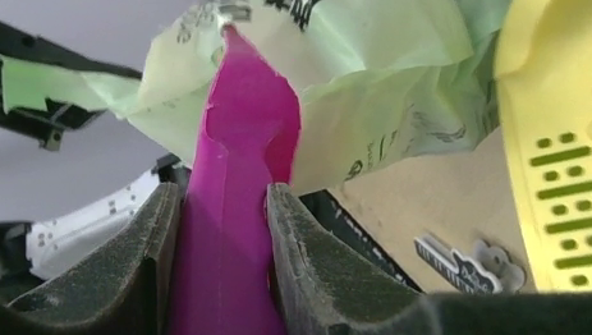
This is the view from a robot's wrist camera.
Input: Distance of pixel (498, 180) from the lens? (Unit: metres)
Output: 0.381m
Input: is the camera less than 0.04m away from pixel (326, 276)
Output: nope
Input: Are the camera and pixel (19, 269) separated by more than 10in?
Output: yep
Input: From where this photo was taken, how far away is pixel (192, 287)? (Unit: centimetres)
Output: 10.8cm
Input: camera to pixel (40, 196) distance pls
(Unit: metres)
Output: 0.885m
